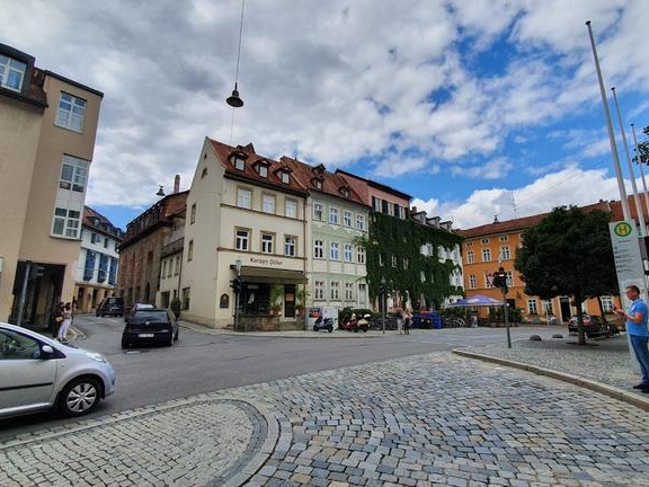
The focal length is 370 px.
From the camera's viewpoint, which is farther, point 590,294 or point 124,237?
point 124,237

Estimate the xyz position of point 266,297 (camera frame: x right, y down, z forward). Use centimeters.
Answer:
(-412, 386, 2739)

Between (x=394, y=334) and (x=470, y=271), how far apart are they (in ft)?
113

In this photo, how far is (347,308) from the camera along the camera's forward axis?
100.0ft

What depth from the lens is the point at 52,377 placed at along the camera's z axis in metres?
5.76

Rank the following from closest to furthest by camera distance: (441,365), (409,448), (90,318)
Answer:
(409,448), (441,365), (90,318)

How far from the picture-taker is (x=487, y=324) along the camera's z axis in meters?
37.8

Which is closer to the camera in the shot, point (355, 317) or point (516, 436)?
point (516, 436)

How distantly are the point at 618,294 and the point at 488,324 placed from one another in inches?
980

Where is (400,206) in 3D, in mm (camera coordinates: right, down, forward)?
(8151, -3901, 39300)

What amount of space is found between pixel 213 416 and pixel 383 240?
30.9 metres

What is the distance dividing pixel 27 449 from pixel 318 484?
12.0 feet

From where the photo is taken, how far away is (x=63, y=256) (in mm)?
20919

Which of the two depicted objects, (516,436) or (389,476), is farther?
(516,436)

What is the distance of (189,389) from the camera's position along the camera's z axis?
7.51 metres

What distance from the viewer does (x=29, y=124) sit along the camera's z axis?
64.9ft

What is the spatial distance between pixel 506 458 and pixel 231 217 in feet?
79.8

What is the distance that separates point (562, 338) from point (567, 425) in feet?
51.3

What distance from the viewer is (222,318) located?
24764mm

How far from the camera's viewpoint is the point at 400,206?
39300 mm

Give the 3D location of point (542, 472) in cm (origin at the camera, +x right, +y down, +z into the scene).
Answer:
(210, 220, 346)

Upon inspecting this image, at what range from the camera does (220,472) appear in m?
3.82

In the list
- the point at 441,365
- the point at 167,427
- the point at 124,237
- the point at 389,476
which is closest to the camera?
the point at 389,476
